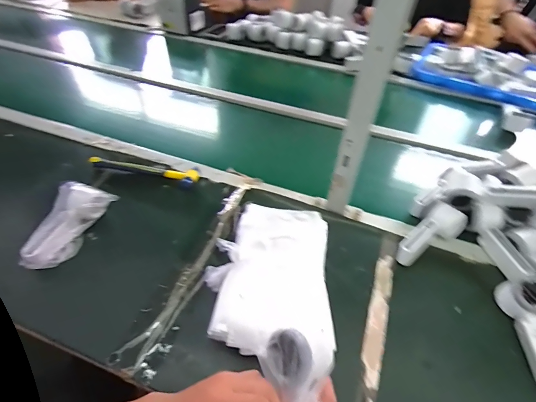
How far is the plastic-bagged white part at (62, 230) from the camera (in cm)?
60.8
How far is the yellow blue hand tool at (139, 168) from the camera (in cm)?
72.5
